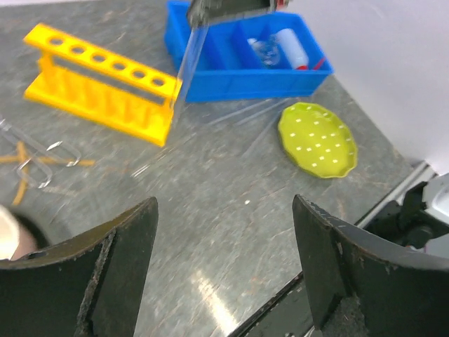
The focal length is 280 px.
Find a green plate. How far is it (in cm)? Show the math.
Position in the image: (318, 142)
Opposite edges: (285, 108), (348, 171)
Span in the image = √((348 - 285)² + (171 - 108)²) = 89 px
Actual span ≈ 19.3 cm
Distance = focal length × actual span / span in the image = 280 × 19.3 / 89 = 60.7 cm
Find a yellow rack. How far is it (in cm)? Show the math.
Position in the image: (71, 91)
Opposite edges: (84, 118), (108, 50)
Span in the image = √((108 - 84)² + (118 - 50)²) = 72 px
Actual span ≈ 11.8 cm
Distance = focal length × actual span / span in the image = 280 × 11.8 / 72 = 45.9 cm
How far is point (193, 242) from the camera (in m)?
0.433
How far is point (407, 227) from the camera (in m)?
0.463
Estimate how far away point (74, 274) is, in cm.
6.8
